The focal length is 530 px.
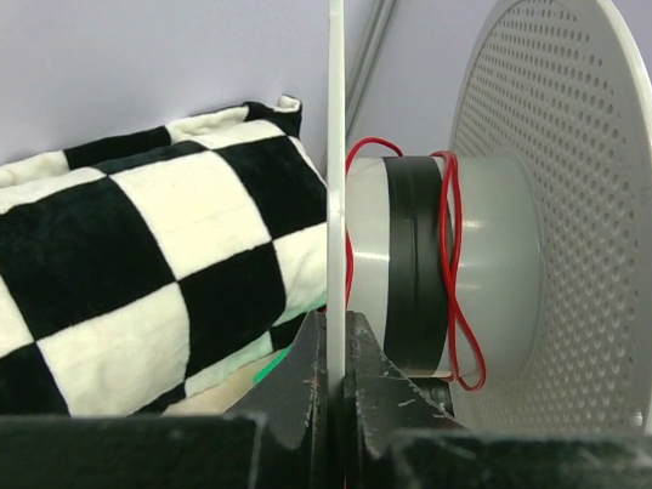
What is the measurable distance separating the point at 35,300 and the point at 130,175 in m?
0.191

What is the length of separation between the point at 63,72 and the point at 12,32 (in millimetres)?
71

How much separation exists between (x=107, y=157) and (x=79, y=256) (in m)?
0.206

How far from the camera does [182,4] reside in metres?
0.675

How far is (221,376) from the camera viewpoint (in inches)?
27.74

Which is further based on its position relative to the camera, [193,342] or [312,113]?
[312,113]

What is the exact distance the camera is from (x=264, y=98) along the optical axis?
882 millimetres

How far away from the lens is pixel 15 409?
1.559 feet

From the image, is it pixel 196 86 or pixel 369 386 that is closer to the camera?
pixel 369 386

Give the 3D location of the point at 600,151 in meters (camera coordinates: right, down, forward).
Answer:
(0.074, -0.025, 0.139)

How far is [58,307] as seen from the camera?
1.690 feet

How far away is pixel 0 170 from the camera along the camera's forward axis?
2.063 feet

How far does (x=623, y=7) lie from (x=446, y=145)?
13.50 inches

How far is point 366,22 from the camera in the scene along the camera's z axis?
0.915m

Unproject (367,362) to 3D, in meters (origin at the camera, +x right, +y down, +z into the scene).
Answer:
(0.008, 0.024, 0.106)

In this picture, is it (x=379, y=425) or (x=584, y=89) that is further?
(x=584, y=89)

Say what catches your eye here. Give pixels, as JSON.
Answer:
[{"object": "red cable", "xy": [451, 266]}]

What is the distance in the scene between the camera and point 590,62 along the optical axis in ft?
0.467
